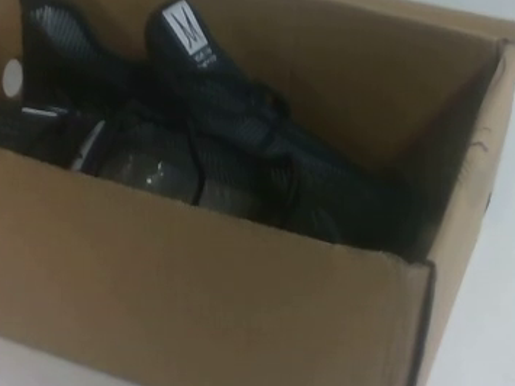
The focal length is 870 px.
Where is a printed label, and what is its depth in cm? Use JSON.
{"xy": [179, 16], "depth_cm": 49.5}
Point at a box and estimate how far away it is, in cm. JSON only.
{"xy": [305, 338], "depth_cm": 35.8}
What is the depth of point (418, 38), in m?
0.503
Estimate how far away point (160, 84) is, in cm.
49.9
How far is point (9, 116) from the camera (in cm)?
46.6
